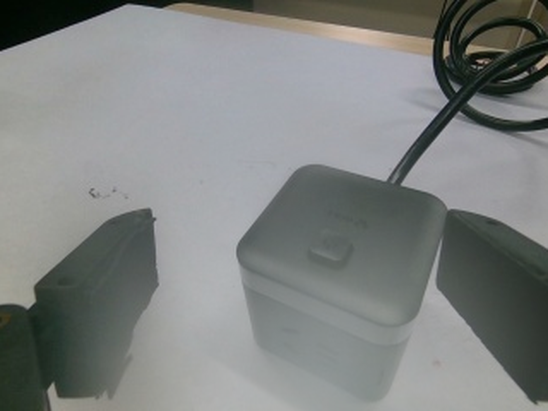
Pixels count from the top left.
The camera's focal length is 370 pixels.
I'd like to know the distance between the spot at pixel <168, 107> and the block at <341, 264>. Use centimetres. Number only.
26
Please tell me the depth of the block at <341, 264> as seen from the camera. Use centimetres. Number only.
11
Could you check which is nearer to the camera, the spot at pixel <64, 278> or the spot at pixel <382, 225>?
spot at pixel <64, 278>
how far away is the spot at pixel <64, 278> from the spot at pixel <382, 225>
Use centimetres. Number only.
10
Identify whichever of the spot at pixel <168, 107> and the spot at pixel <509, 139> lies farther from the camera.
spot at pixel <168, 107>
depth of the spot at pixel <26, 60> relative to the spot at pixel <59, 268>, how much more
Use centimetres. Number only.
36
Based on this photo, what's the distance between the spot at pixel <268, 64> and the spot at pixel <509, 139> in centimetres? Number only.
22
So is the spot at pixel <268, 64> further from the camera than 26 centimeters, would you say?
yep
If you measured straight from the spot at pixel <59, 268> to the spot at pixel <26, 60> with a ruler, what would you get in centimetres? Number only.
48
